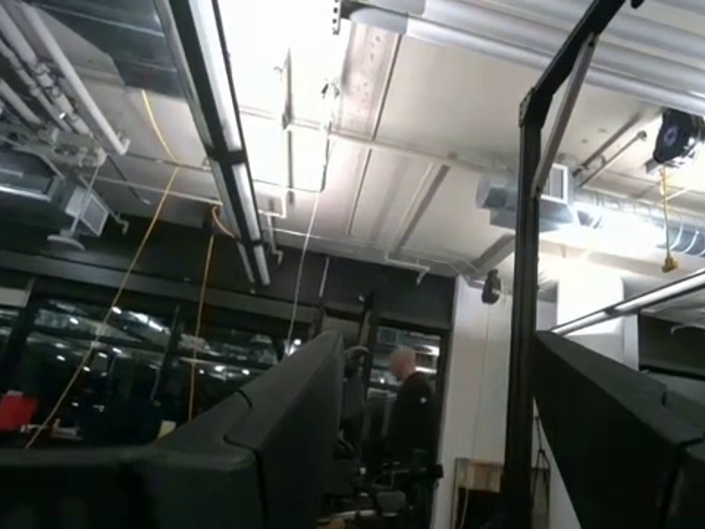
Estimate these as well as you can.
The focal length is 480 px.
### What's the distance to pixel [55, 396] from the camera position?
437.1cm

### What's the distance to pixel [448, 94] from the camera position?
282.8cm

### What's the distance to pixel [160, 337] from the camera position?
477.8cm

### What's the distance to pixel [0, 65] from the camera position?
307.1cm

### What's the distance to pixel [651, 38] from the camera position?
180.7cm

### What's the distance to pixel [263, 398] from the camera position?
7.3cm

